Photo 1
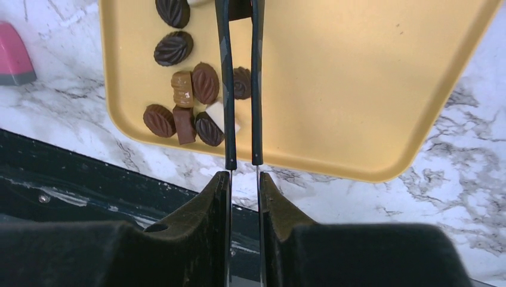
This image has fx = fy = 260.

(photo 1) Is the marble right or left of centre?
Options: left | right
right
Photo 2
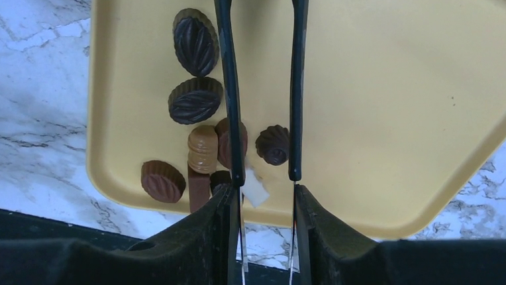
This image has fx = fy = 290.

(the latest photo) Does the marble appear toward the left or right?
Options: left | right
right
